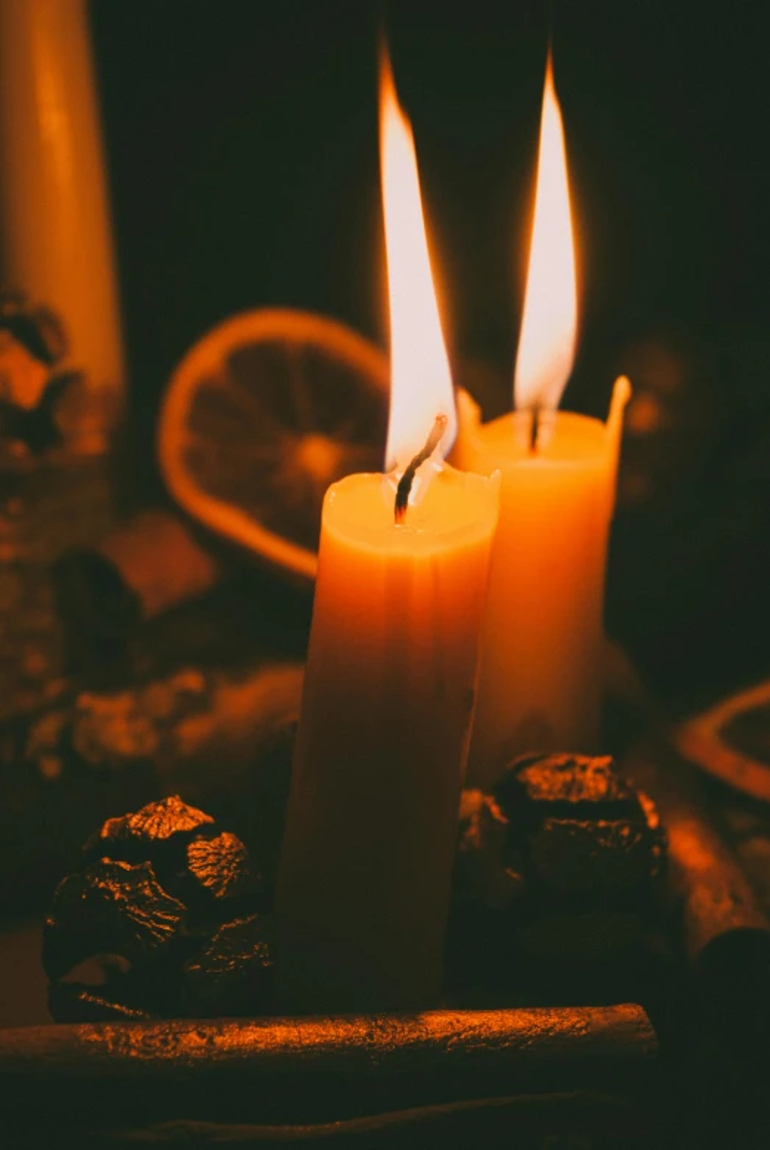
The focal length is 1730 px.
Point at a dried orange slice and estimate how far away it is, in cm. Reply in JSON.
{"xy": [273, 427], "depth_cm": 32.6}
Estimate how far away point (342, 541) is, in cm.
18.2
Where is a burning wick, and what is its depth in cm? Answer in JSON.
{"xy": [415, 466], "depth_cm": 18.1}
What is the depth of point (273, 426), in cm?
32.6
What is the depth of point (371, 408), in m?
0.32
